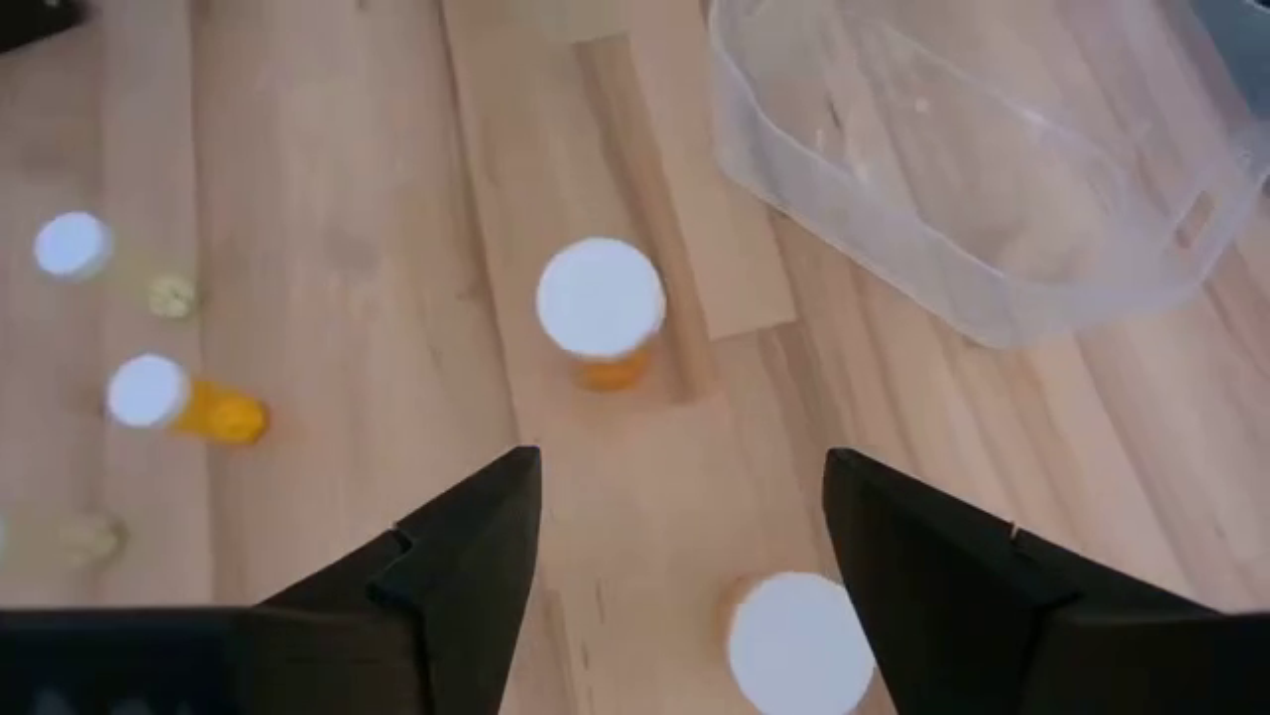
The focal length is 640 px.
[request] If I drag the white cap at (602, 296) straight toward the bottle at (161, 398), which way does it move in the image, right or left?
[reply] left
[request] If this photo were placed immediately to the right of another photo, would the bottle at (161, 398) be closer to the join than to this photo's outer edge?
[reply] yes
